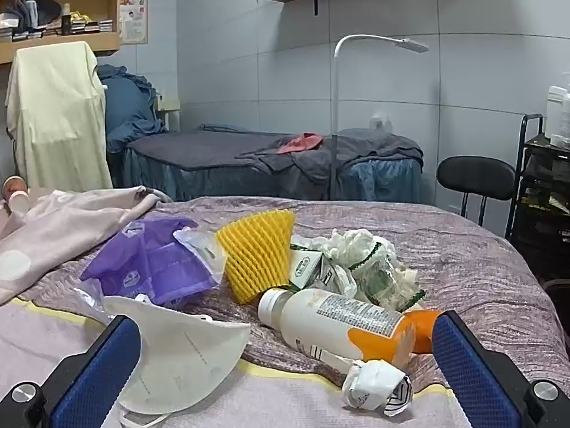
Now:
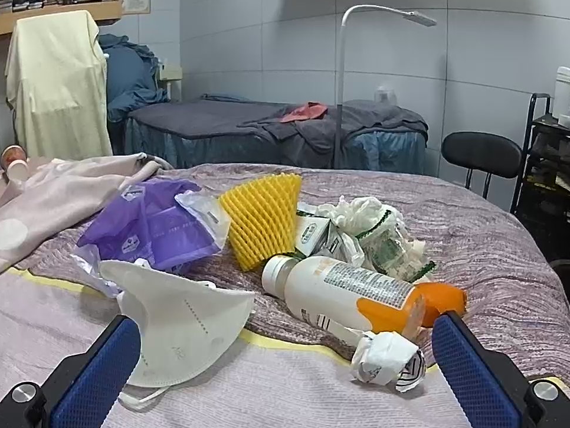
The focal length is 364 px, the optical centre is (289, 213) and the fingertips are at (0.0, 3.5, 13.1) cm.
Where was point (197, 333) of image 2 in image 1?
[197, 363]
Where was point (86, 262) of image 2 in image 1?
[89, 296]
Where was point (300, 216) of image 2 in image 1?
[294, 250]
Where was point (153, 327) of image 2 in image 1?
[154, 358]
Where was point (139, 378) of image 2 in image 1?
[141, 405]
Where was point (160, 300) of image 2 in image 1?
[160, 332]
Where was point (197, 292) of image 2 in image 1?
[196, 325]
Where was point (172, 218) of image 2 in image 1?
[170, 254]
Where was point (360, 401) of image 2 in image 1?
[351, 425]
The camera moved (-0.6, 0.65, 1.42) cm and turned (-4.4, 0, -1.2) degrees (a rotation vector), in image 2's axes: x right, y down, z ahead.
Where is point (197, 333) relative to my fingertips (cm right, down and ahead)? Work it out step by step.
Same point in image 1: (197, 363)
Lens distortion: too large to triangulate
Estimated depth ≈ 24.8 cm
Right of the camera ≈ -6.6 cm
Down from the camera ≈ 8.7 cm
Offset = (right, down, depth) − fingertips = (-6.6, 8.7, 24.8) − (0.0, 3.5, 13.1) = (-6.6, 5.2, 11.7) cm
Would the fingertips close on that exact spot? no
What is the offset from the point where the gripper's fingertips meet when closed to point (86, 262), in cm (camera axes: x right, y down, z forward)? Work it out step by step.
Same point in image 1: (89, 296)
Lens distortion: too large to triangulate
Estimated depth ≈ 28.7 cm
Right of the camera ≈ -18.1 cm
Down from the camera ≈ 4.4 cm
Offset = (right, down, depth) − fingertips = (-18.1, 4.4, 28.7) − (0.0, 3.5, 13.1) = (-18.1, 0.9, 15.6) cm
Would the fingertips close on that exact spot? no
